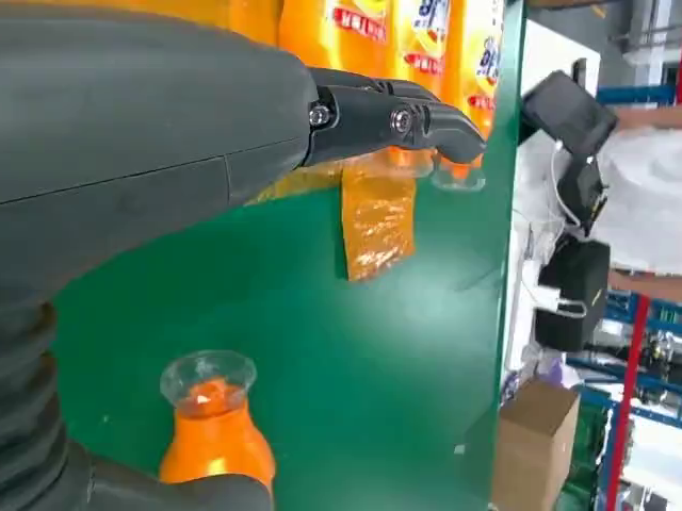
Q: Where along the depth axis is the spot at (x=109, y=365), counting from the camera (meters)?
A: 0.288 meters from the camera.
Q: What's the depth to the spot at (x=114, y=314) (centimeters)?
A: That's 28.6 centimeters.
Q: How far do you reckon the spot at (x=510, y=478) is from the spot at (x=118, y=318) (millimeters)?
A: Around 815 millimeters.
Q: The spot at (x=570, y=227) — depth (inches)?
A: 39.2 inches from the camera.
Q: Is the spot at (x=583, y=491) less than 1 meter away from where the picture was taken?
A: no
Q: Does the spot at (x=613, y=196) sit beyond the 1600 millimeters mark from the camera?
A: no
